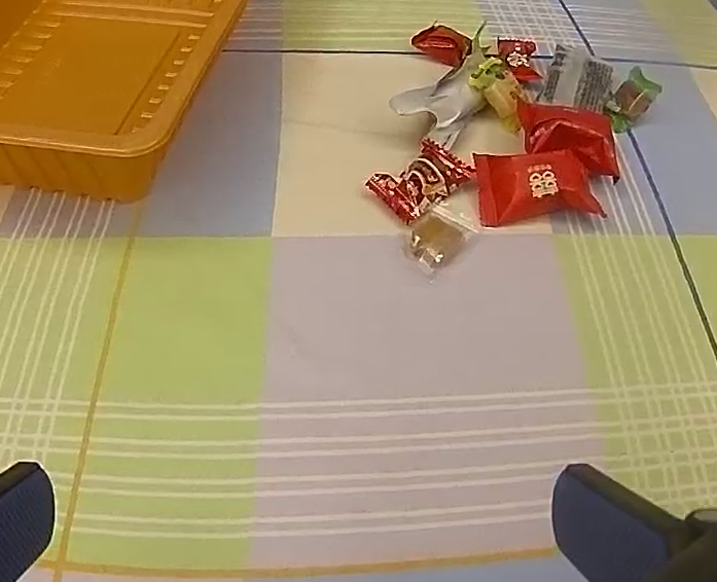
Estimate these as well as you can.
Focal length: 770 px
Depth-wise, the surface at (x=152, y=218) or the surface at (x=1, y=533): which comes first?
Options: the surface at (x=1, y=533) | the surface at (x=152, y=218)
the surface at (x=1, y=533)
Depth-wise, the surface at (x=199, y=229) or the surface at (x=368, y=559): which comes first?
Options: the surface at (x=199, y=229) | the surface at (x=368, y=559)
the surface at (x=368, y=559)
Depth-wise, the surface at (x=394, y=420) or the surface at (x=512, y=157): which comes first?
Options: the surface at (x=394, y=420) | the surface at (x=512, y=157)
the surface at (x=394, y=420)
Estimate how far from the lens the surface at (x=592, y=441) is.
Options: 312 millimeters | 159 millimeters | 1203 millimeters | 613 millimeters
312 millimeters
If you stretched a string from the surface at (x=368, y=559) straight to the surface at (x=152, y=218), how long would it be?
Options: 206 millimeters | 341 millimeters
206 millimeters
